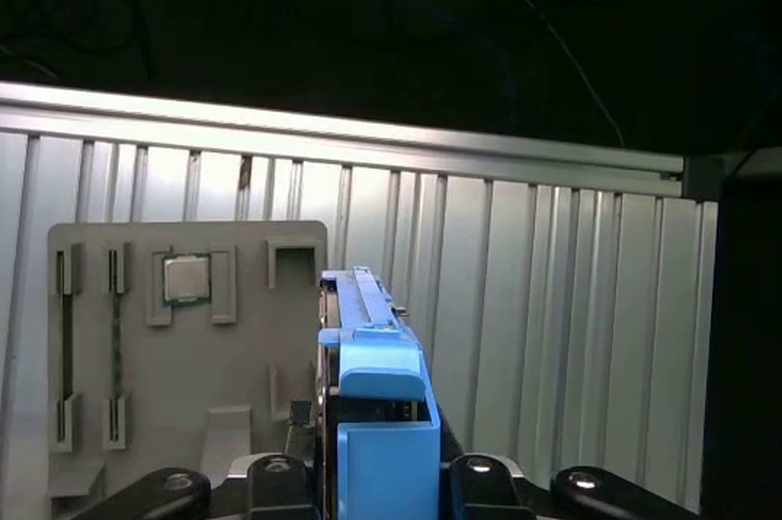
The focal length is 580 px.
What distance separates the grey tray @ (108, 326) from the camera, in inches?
Somewhere near 16.6 in.

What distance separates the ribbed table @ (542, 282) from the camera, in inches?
Somewhere near 19.0 in.

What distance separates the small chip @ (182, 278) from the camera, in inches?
Somewhere near 16.7 in.

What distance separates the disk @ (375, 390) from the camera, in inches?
Somewhere near 4.6 in.

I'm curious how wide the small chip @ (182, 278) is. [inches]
Roughly 1.3 in.

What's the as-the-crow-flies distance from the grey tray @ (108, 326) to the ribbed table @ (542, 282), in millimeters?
About 348 mm, straight-line.

